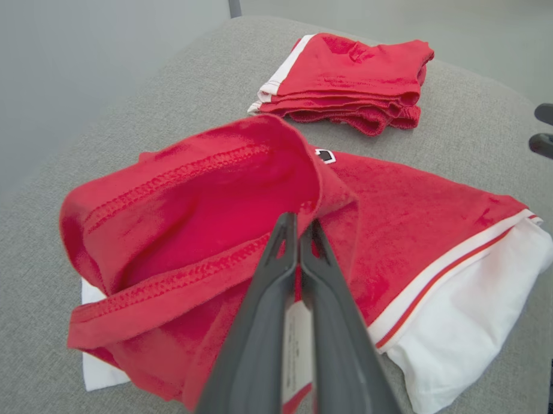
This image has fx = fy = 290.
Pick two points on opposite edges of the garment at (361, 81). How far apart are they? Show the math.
Real size ≈ 15.5 cm
Opposite edges: (279, 67), (420, 92)
Size in pixels = √((420 − 279)² + (92 − 67)²) = 143 px
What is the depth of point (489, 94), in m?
0.361
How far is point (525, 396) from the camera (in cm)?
19.4
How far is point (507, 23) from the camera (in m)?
1.567
